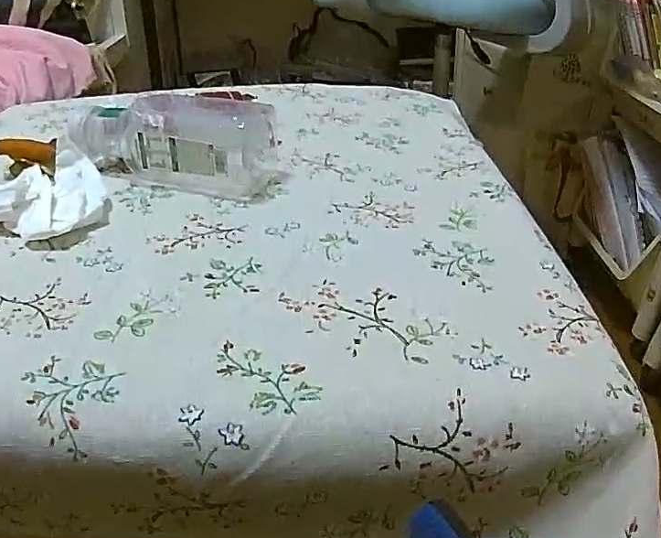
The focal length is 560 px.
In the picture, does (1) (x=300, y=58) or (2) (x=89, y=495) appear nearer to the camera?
(2) (x=89, y=495)

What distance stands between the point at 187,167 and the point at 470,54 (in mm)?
913

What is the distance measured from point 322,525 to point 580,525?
0.116 meters

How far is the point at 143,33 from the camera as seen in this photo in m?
1.369

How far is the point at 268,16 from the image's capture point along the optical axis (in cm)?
177.3

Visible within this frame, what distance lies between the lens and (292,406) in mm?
208

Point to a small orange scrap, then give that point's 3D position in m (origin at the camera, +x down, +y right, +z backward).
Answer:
(28, 151), at (-0.100, -0.228, -0.388)

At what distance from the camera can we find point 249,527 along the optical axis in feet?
0.684

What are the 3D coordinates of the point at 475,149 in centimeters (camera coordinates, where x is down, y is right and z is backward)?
(-10.3, 12.8, -46.6)

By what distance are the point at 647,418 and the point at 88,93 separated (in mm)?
901

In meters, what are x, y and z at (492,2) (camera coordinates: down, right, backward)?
(-0.396, 0.260, -0.751)

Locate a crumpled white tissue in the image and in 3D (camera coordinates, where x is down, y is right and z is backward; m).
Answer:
[42, 199], at (-0.051, -0.188, -0.338)

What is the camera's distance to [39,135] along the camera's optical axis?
490 mm

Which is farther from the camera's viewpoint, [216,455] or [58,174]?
[58,174]

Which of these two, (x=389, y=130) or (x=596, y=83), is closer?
(x=389, y=130)

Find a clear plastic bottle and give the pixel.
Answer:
[188, 145]

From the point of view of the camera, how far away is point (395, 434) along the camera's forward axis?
8.06 inches

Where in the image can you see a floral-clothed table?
[188, 337]

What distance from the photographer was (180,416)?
202 millimetres

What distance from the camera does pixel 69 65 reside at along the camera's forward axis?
0.771 metres

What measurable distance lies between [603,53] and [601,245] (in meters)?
0.369
